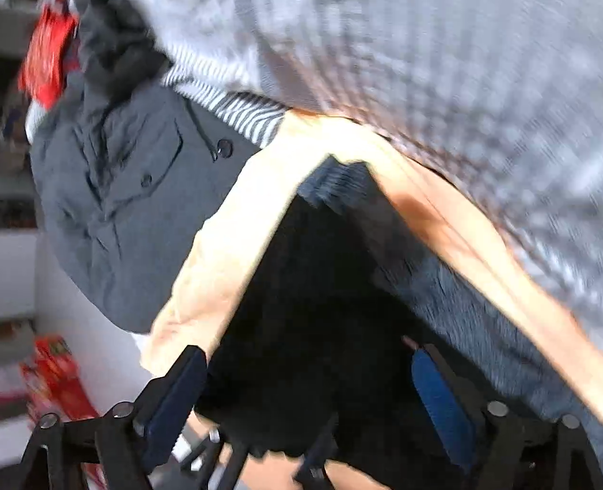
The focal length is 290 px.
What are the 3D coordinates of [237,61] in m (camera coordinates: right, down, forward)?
(-0.062, -0.176, 0.235)

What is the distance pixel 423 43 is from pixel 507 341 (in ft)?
0.763

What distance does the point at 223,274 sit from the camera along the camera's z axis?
31.8cm

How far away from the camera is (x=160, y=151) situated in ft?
1.314

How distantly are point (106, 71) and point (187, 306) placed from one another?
1.499ft

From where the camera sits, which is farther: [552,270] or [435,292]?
[435,292]

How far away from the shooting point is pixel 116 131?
17.14 inches

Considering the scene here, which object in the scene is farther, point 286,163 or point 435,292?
point 286,163

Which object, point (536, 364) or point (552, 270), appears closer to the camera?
point (552, 270)

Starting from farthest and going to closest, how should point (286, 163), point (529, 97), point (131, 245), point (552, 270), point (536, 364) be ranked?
point (131, 245) > point (286, 163) > point (536, 364) > point (552, 270) > point (529, 97)

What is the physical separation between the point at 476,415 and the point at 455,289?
158 millimetres

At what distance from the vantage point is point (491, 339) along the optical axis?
0.617ft

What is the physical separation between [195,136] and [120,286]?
0.276 metres

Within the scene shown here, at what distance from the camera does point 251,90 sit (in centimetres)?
25.3

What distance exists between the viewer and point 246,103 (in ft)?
1.130

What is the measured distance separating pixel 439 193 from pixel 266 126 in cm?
20.6

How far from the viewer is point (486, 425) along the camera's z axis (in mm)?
59

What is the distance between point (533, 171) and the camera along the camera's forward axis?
0.104 metres

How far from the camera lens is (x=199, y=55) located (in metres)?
0.283

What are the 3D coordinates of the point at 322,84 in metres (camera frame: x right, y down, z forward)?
(0.014, -0.118, 0.191)

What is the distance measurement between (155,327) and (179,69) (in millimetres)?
434

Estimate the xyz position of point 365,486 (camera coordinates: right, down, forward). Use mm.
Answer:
(79, 306, 271)

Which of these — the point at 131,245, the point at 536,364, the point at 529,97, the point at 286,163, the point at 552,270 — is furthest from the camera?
the point at 131,245
